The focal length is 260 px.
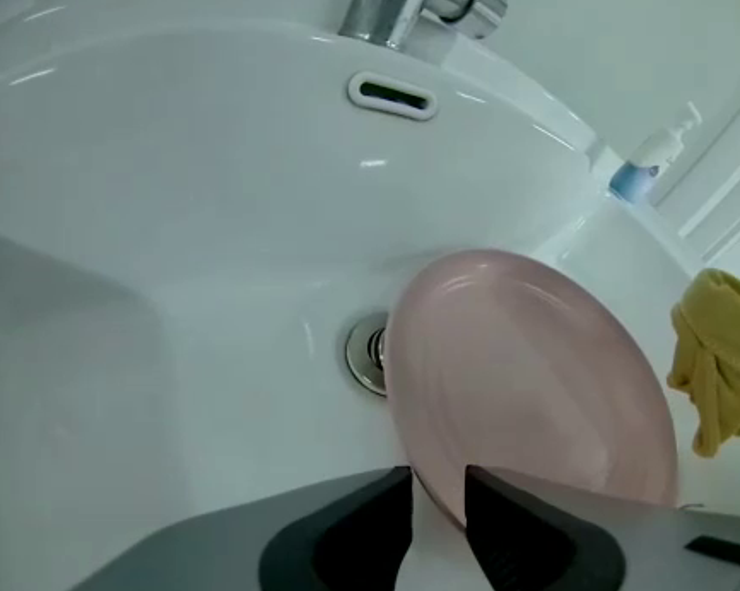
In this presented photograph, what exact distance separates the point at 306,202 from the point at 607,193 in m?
0.331

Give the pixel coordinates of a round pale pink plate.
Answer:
(537,369)

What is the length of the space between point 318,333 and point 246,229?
0.073m

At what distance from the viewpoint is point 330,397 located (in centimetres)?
13.7

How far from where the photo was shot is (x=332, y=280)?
18.3cm

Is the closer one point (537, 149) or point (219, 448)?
point (219, 448)

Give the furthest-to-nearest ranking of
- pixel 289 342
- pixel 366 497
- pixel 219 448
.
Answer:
pixel 289 342 > pixel 219 448 > pixel 366 497

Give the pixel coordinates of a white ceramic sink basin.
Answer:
(146, 226)

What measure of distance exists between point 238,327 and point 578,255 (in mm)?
346

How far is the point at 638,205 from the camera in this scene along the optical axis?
0.246 meters

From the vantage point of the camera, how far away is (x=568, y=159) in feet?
0.619

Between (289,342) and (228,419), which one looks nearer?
(228,419)

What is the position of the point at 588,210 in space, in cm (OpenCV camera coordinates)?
(24.8, -11.3, 23.5)

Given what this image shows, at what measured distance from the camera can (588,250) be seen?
0.241 m

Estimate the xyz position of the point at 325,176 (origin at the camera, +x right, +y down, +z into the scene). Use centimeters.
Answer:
(-2.6, -6.7, 14.7)

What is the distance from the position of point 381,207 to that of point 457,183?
0.059 meters

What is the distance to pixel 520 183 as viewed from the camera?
0.630 feet

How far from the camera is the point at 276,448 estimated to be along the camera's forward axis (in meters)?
0.114

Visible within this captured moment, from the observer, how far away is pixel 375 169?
6.04 inches
